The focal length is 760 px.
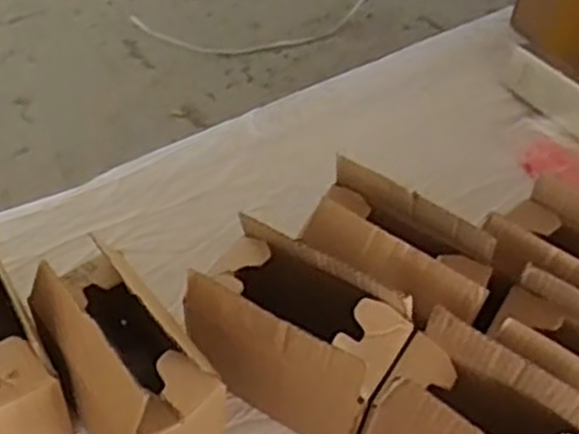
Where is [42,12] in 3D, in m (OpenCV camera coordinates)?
(-0.815, -0.677, 2.495)

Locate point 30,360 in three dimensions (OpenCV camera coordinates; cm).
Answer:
(-21.4, 11.9, 60.7)

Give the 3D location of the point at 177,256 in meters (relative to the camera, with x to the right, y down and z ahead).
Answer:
(-0.134, 0.047, 0.902)

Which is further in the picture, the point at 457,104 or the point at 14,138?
the point at 14,138

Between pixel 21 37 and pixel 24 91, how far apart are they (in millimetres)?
278

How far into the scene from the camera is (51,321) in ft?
2.085

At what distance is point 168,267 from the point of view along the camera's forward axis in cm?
89.0

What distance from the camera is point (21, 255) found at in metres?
0.847

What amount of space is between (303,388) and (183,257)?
299 millimetres

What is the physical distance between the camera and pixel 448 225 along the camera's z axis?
73.5cm

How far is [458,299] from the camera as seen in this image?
0.666 metres

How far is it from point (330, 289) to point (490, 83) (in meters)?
0.649

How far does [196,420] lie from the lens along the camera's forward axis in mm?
599

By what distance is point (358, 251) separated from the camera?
27.79 inches

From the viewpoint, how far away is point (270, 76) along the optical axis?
99.35 inches

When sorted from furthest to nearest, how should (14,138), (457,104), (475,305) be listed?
1. (14,138)
2. (457,104)
3. (475,305)

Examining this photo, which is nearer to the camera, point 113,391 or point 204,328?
point 113,391

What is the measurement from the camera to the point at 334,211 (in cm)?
71.4

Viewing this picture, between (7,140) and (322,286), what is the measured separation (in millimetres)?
1666

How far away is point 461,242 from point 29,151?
62.12 inches

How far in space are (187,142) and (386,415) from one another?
20.20 inches

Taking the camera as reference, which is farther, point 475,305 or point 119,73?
point 119,73

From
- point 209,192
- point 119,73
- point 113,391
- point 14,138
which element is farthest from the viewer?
point 119,73
